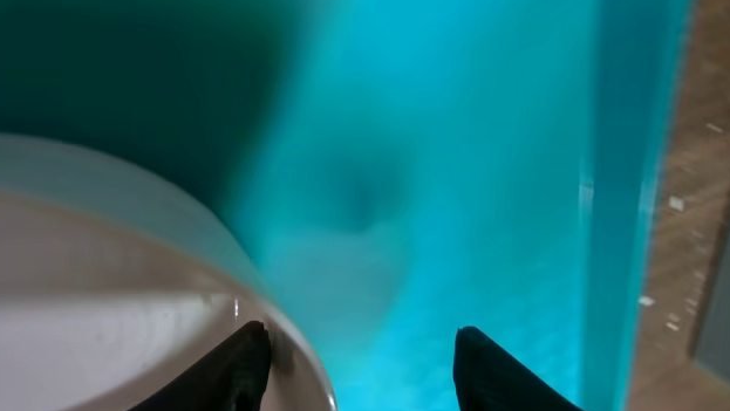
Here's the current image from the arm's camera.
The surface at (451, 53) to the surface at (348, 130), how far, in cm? 3.3 cm
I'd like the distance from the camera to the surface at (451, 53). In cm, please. 9.7 cm
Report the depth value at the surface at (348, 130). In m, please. 0.096 m
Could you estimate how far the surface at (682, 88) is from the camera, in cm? 13.5 cm
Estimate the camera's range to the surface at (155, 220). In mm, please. 84 mm
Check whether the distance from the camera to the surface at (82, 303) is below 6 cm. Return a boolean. false
